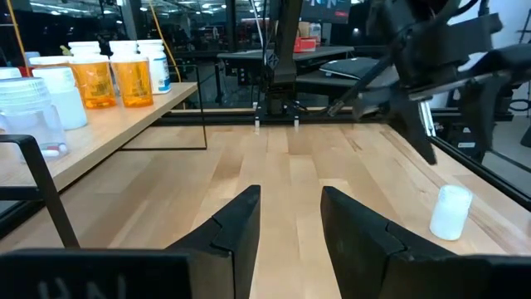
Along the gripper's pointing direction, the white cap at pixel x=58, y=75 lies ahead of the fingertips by 0.179 metres.
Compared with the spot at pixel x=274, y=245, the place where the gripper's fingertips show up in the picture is higher.
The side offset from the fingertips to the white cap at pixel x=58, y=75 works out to 0.220 metres to the left.
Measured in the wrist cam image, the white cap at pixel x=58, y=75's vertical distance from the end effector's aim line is 0.037 metres up.
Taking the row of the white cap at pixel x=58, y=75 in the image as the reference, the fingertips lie below it.
